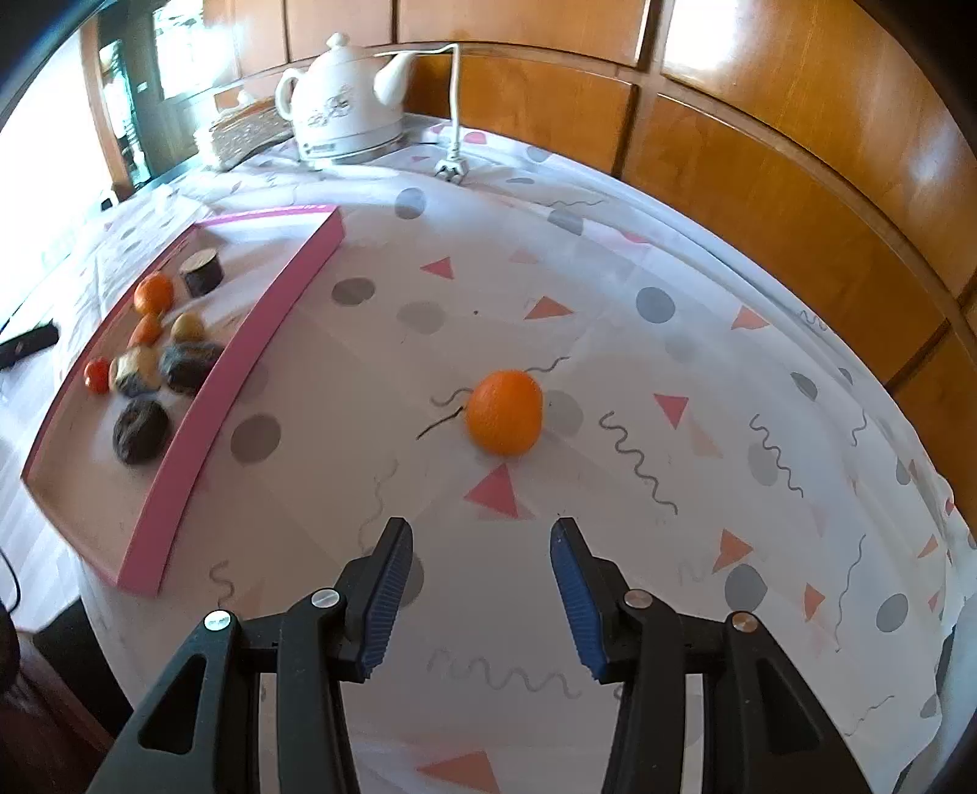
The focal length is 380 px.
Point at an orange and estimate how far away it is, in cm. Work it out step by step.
Position in the image: (504, 411)
Edge pixels: (503, 371), (503, 455)
Span in pixels = 455 − 371 = 84 px
Physical span ≈ 3.9 cm
Depth = focal length × physical span ÷ span in pixels = 380 × 3.9 ÷ 84 = 17.6 cm
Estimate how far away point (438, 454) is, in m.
0.187
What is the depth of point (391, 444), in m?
0.187
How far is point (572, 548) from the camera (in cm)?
9.8
